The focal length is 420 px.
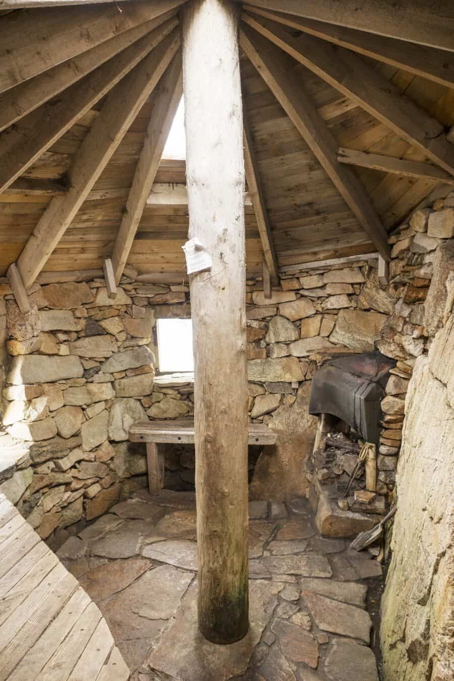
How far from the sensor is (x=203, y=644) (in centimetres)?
222

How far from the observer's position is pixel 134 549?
11.2 feet

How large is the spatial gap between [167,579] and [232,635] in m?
0.95

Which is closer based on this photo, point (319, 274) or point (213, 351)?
point (213, 351)

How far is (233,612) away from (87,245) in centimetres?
295

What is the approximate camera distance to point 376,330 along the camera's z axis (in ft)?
12.6

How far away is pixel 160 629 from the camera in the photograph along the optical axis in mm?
2490

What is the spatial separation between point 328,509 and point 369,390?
1.04 metres

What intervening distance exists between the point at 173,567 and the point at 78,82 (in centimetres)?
324

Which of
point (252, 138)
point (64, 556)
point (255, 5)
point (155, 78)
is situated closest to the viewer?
point (255, 5)

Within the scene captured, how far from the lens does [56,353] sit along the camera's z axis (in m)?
3.83

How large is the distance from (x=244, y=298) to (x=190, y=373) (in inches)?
118

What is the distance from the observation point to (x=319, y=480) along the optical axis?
3732 millimetres

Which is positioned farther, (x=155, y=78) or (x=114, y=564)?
(x=114, y=564)

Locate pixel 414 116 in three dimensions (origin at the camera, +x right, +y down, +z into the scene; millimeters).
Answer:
(1069, -1275, 2363)

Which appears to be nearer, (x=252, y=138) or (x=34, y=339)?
(x=252, y=138)

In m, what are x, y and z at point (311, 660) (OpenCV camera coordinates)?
(0.46, 1.73, 2.24)

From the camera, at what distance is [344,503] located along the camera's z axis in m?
3.37

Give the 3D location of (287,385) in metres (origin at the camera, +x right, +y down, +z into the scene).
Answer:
(0.63, 0.47, 4.29)

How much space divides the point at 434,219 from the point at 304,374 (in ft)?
6.24

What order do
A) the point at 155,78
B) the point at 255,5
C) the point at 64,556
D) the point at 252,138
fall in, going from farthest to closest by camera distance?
the point at 64,556 > the point at 252,138 > the point at 155,78 > the point at 255,5

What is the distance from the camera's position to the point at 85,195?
276 centimetres

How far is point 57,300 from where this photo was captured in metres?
3.80
